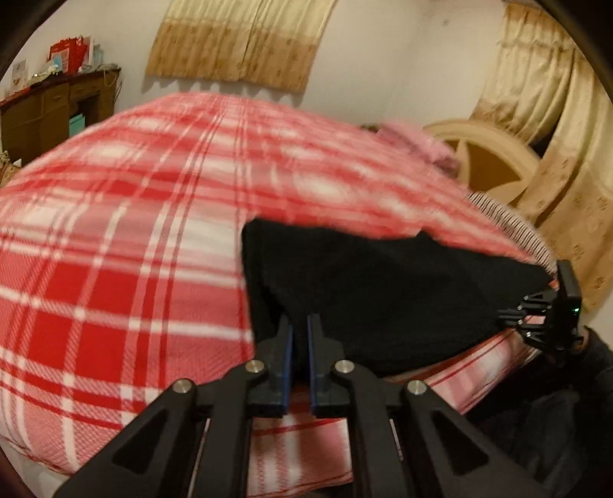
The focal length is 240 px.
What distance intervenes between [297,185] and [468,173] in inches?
64.73

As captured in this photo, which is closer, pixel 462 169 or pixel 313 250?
pixel 313 250

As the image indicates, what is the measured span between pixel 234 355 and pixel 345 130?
3.872 ft

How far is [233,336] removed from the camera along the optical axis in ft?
0.400

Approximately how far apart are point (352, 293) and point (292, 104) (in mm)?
2401

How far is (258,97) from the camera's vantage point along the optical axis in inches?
73.22

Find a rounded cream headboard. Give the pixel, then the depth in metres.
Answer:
(486, 153), 1.105 metres

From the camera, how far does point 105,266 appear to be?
0.116 meters

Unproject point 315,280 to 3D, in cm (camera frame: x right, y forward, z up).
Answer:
(1.1, 17.2, -1.4)

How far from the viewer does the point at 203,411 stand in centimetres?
6.1

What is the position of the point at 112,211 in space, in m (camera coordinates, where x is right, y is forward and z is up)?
(-0.161, 0.152, 0.043)

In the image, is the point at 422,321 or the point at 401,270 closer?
the point at 422,321

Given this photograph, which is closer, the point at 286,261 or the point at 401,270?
the point at 286,261

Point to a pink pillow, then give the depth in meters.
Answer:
(413, 141), 1.278 meters

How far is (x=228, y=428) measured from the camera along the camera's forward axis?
0.049 m

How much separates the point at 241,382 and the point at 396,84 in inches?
115.62

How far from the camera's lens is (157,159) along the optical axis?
246 millimetres

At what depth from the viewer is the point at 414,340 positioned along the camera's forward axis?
0.162m

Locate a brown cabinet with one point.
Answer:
(49, 107)

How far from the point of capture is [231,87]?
1.718m
